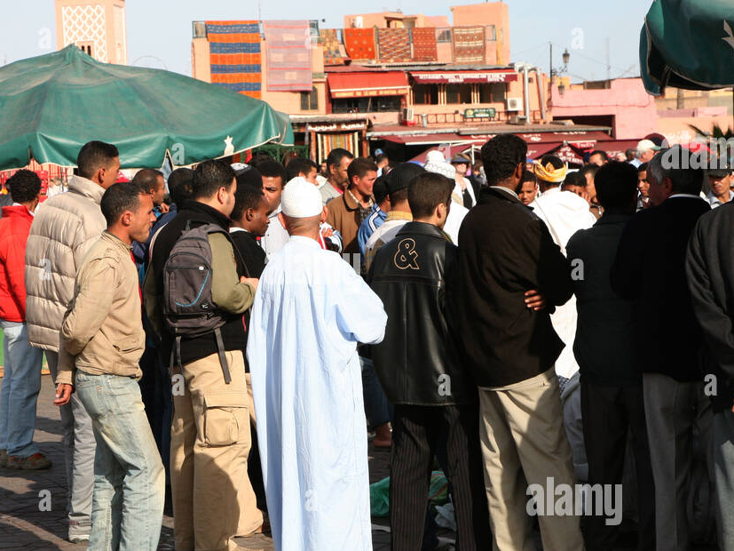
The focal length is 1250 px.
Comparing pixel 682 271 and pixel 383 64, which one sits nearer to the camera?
pixel 682 271

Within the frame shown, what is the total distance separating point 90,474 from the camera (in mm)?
6848

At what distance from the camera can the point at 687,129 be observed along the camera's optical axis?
6661cm

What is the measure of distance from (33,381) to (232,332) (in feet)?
9.30

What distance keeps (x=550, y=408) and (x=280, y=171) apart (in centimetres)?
299

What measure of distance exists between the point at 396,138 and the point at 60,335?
152ft

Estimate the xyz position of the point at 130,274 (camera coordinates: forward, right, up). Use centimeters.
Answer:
(597, -114, 1)

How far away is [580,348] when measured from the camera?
19.5ft

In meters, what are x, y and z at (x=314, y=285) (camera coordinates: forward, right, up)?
(5.41, -0.23, -0.04)

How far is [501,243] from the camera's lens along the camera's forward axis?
228 inches

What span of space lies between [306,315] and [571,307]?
260 cm

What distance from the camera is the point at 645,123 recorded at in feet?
215

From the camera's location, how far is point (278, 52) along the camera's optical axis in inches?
2291

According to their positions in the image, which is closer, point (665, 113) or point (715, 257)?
point (715, 257)

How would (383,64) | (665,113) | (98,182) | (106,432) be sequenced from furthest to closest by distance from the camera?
(665,113) → (383,64) → (98,182) → (106,432)

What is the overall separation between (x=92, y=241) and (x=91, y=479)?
133cm

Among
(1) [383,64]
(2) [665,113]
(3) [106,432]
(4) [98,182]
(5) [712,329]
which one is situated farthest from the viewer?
(2) [665,113]

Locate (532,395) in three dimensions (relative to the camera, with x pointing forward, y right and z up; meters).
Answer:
(5.81, 0.76, -0.55)

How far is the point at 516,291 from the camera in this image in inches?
229

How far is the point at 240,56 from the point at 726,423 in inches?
2205

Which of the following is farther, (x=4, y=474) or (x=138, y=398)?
(x=4, y=474)

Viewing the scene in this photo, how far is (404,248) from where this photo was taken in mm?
6090

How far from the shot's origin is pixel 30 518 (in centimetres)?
735
